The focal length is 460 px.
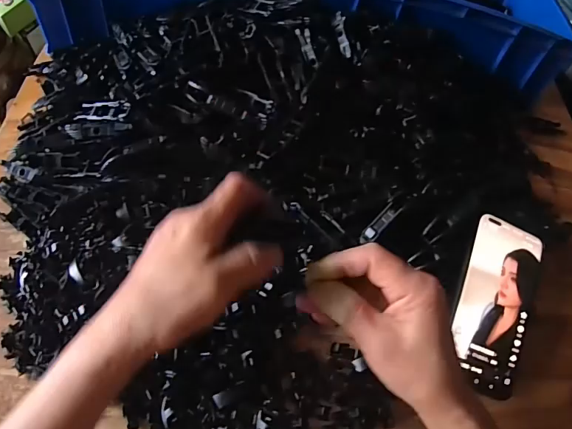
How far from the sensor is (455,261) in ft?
1.26

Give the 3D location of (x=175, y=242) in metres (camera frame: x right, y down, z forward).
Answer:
(-0.060, 0.014, 0.241)

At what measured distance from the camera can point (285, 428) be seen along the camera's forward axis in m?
0.31

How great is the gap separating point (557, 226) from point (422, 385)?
30.6 cm

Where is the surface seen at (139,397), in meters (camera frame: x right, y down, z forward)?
(-0.113, 0.136, 0.311)

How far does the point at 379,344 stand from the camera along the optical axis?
0.814ft

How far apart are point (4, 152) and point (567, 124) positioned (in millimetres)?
717

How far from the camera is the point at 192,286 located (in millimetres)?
225

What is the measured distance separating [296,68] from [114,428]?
359 millimetres

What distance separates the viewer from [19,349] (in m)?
0.32

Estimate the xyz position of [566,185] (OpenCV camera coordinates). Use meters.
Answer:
(0.347, -0.047, 0.489)

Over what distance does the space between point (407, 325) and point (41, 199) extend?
329mm

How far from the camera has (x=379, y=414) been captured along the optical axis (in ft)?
1.06

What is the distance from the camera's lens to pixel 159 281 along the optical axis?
0.23 metres

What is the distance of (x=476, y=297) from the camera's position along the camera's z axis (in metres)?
0.37

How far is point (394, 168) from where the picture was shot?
15.79 inches
